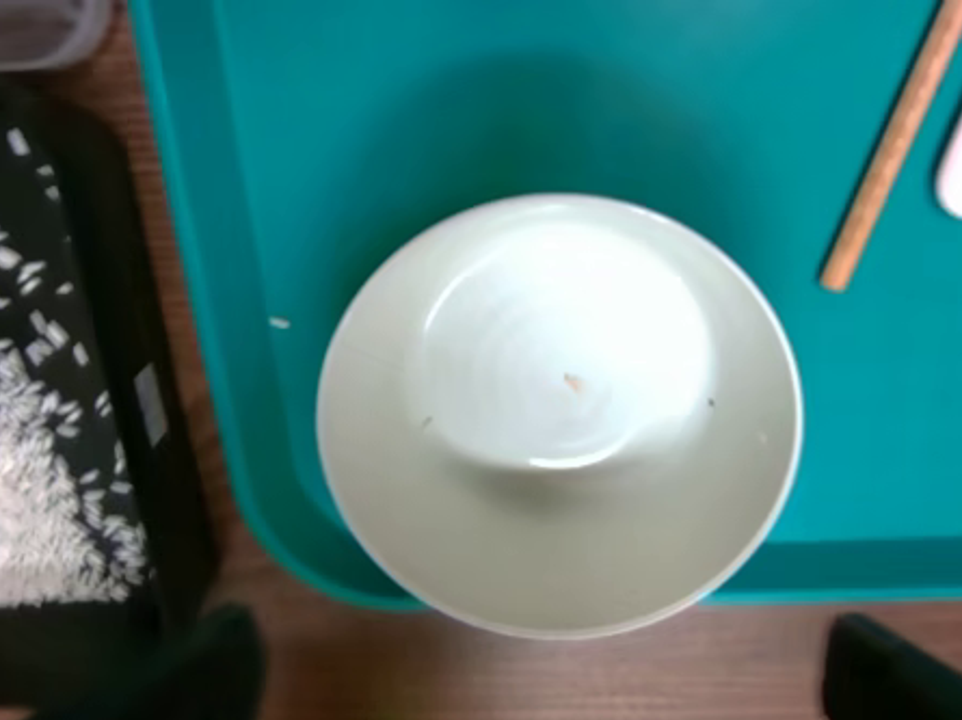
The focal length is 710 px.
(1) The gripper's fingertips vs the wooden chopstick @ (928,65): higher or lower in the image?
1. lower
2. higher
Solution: 1
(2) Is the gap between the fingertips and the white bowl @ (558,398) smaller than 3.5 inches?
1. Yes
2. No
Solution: 2
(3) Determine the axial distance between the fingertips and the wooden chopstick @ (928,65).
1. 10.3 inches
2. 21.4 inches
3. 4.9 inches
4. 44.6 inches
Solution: 3
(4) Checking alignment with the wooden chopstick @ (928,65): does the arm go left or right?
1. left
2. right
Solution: 2
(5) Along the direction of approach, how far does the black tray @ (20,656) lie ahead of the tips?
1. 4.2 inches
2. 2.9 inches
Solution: 1
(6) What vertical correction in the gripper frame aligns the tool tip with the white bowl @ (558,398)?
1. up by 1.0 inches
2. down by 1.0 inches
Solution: 2
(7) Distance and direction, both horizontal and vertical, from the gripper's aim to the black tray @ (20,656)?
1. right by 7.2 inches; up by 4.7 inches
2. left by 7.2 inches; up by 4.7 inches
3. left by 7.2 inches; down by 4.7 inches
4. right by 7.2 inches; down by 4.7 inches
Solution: 3
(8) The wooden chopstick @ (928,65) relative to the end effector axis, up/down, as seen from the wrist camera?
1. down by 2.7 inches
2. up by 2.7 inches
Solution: 2
